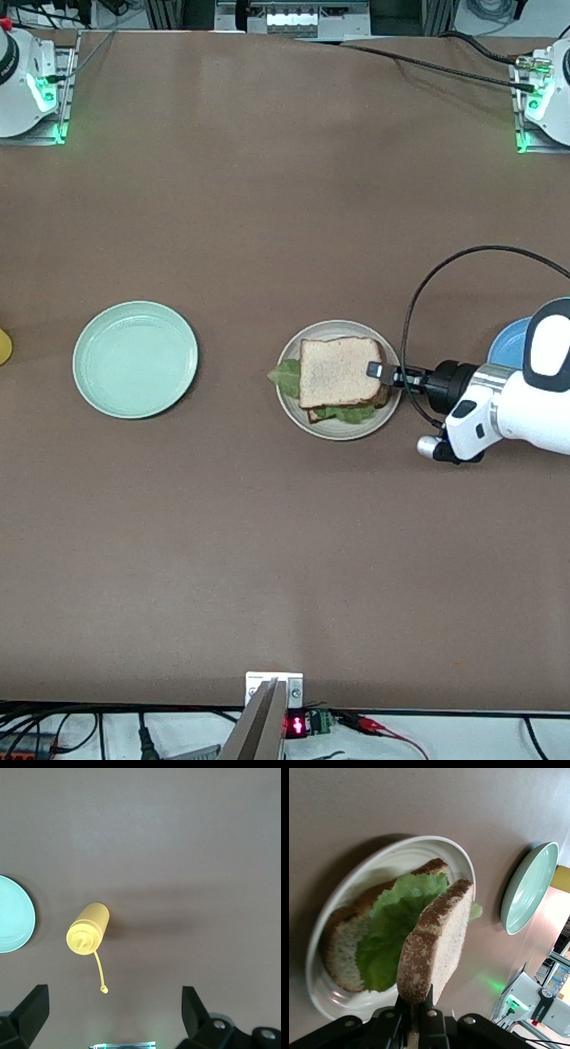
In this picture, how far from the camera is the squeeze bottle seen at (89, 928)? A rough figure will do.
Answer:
approx. 40 centimeters
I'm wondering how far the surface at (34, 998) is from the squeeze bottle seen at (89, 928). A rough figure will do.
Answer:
approx. 28 centimeters
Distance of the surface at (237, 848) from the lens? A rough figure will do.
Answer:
approx. 54 centimeters
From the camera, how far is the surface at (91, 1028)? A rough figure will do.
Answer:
approx. 65 centimeters
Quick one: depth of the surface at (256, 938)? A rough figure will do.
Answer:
approx. 60 centimeters
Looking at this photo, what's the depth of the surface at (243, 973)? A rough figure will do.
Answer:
approx. 62 centimeters
